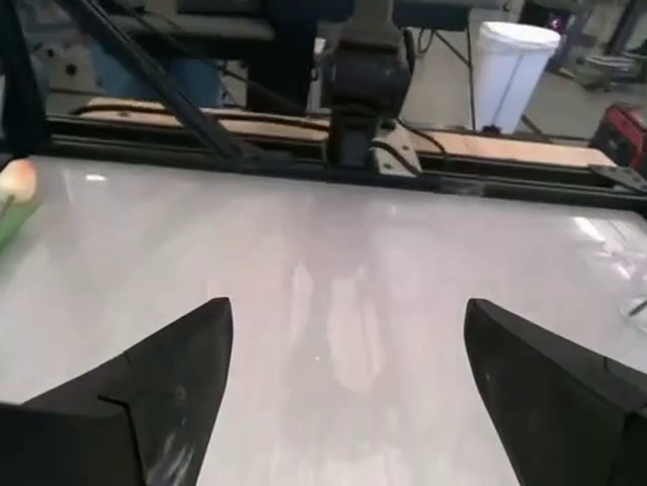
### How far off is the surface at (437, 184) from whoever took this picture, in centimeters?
50.7cm

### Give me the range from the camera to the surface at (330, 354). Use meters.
0.319m

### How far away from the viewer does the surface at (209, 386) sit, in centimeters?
8.9cm

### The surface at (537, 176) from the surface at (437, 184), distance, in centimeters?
14.8cm

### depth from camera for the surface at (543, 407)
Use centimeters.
7.8cm

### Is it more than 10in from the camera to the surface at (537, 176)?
Yes

